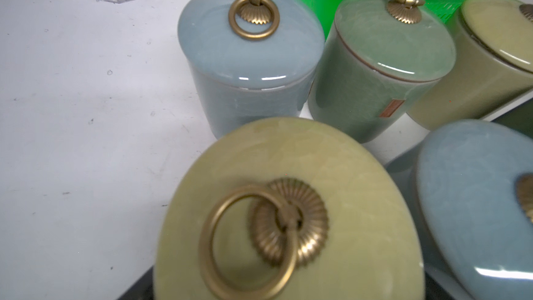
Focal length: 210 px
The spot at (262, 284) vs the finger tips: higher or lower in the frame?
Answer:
lower
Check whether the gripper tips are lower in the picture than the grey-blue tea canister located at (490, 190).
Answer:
yes
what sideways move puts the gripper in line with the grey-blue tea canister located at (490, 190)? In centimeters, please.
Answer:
right: 7.4 cm
